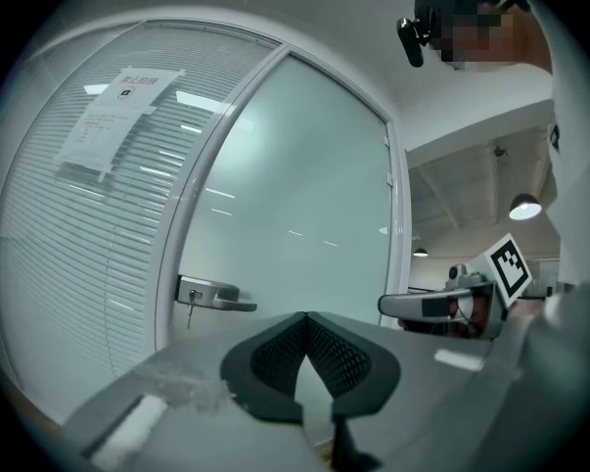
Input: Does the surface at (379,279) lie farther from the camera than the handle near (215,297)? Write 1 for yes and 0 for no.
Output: 1
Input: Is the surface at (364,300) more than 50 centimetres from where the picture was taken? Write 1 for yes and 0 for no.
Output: 1
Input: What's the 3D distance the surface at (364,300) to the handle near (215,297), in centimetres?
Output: 60.1 centimetres
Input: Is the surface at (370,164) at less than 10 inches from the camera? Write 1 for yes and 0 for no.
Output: 0
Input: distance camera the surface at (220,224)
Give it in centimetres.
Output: 39.2 centimetres
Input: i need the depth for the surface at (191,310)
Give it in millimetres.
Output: 330 millimetres
